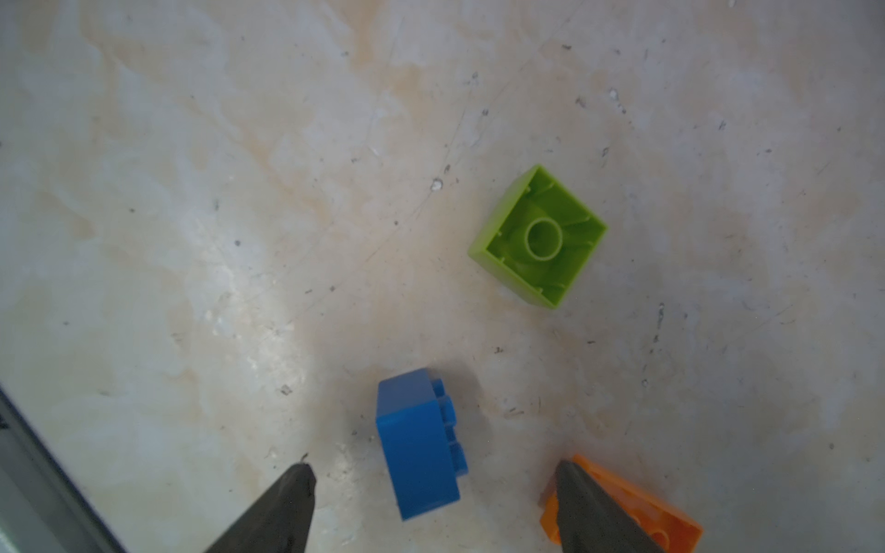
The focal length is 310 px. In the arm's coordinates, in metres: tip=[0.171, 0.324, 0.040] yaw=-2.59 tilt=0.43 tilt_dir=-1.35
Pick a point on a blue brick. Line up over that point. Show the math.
Blue brick: at (416, 421)
Going straight down, the gripper lands at: (438, 471)
Gap right in the image ≈ -0.008 m
Gap up in the image ≈ 0.016 m
Image right, in the arm's axes = (cos(yaw), sin(yaw)) = (cos(-2.59), sin(-2.59)) = (-0.852, -0.524)
Image up, in the arm's axes = (-sin(yaw), cos(yaw)) = (0.524, -0.852)
Move = gap right × image right + gap up × image up = -0.008 × (-0.852, -0.524) + 0.016 × (0.524, -0.852) = (0.015, -0.009) m
Target = tip + move = (0.171, 0.324) + (0.015, -0.009) = (0.186, 0.315) m
Distance to move = √(0.015² + (-0.009)²) = 0.017 m
Lined up before the move (within 0.02 m)? 0.017 < 0.02, so yes
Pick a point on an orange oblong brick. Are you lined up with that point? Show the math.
Orange oblong brick: at (665, 523)
Going straight down, the gripper lands at: (438, 471)
Gap right in the image ≈ 0.101 m
Gap up in the image ≈ -0.041 m
Image right, in the arm's axes = (cos(yaw), sin(yaw)) = (cos(-2.59), sin(-2.59)) = (-0.852, -0.524)
Image up, in the arm's axes = (-sin(yaw), cos(yaw)) = (0.524, -0.852)
Move = gap right × image right + gap up × image up = 0.101 × (-0.852, -0.524) + (-0.041) × (0.524, -0.852) = (-0.108, -0.018) m
Target = tip + move = (0.171, 0.324) + (-0.108, -0.018) = (0.063, 0.306) m
Distance to move = √((-0.108)² + (-0.018)²) = 0.109 m
Lined up (within 0.02 m)? 0.109 ≥ 0.02, so no
